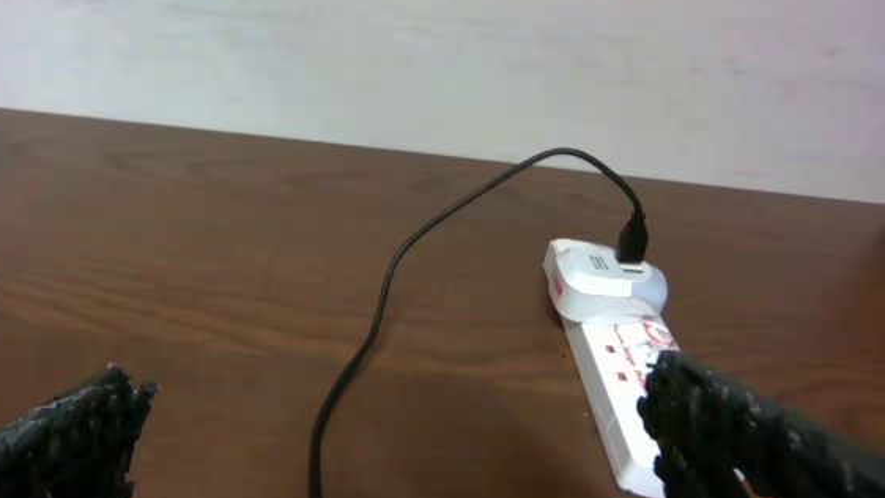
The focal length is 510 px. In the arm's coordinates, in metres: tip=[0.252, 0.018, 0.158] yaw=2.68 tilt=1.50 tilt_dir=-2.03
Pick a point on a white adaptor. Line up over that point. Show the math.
White adaptor: at (594, 273)
Spot straight below the gripper: below the picture
Offset right in the picture ≈ 0.146 m
Offset up in the picture ≈ 0.208 m
Picture right, in the arm's axes = (cos(yaw), sin(yaw)) = (cos(2.68), sin(2.68)) = (-0.895, 0.445)
Picture up, in the arm's axes = (-sin(yaw), cos(yaw)) = (-0.445, -0.895)
Move = offset right × picture right + offset up × picture up = 0.146 × (-0.895, 0.445) + 0.208 × (-0.445, -0.895) = (-0.223, -0.121) m
Goal = tip + move = (0.252, 0.018) + (-0.223, -0.121) = (0.029, -0.103) m
Length of the move = √((-0.223)² + (-0.121)²) = 0.254 m
Already lined up (within 0.02 m)? 0.254 ≥ 0.02, so no
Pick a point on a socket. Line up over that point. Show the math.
Socket: at (610, 375)
Spot straight below the gripper: below the picture
Offset right in the picture ≈ 0.144 m
Offset up in the picture ≈ 0.151 m
Picture right, in the arm's axes = (cos(yaw), sin(yaw)) = (cos(2.68), sin(2.68)) = (-0.895, 0.445)
Picture up, in the arm's axes = (-sin(yaw), cos(yaw)) = (-0.445, -0.895)
Move = offset right × picture right + offset up × picture up = 0.144 × (-0.895, 0.445) + 0.151 × (-0.445, -0.895) = (-0.196, -0.071) m
Goal = tip + move = (0.252, 0.018) + (-0.196, -0.071) = (0.056, -0.053) m
Length of the move = √((-0.196)² + (-0.071)²) = 0.208 m
Already lined up (within 0.02 m)? 0.208 ≥ 0.02, so no
